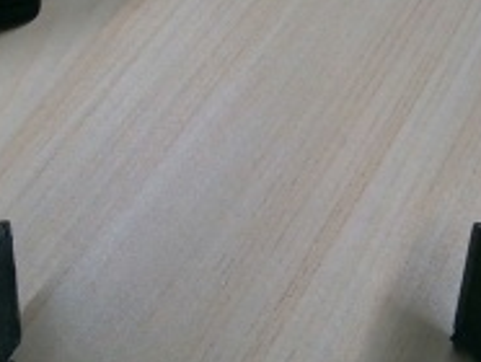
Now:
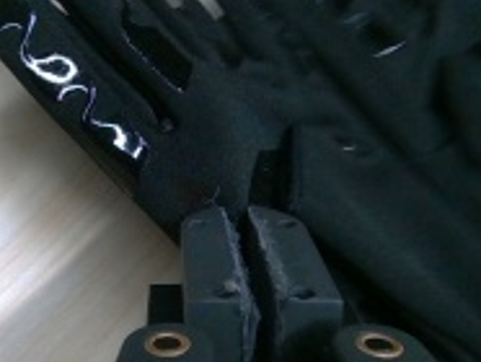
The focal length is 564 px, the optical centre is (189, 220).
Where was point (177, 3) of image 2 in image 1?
out of view
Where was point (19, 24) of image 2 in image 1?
out of view
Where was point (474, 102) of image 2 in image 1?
out of view
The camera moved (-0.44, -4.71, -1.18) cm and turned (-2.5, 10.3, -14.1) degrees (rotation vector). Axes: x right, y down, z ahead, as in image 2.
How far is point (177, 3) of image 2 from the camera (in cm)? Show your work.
Same point in image 1: out of view, so can't triangulate
Estimated depth: about 17.2 cm
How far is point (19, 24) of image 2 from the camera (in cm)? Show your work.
Same point in image 1: out of view, so can't triangulate
Estimated depth: about 11.2 cm
